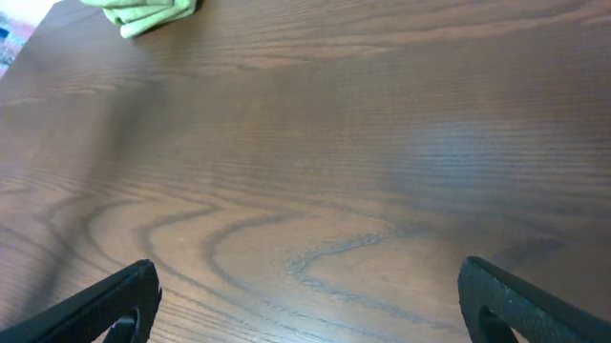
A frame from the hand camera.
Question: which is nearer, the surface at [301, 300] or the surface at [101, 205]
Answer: The surface at [301, 300].

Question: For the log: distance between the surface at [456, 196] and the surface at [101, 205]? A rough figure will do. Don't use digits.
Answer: Forty centimetres.

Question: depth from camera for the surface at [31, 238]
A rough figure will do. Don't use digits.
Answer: Forty-two centimetres.

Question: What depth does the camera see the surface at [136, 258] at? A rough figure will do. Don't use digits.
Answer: Thirty-three centimetres.

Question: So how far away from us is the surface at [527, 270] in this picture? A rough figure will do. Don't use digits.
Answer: Twenty centimetres.

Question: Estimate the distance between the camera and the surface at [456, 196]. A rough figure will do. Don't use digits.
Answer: Twenty-three centimetres.

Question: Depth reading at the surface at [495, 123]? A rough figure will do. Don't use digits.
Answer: Twenty-four centimetres.

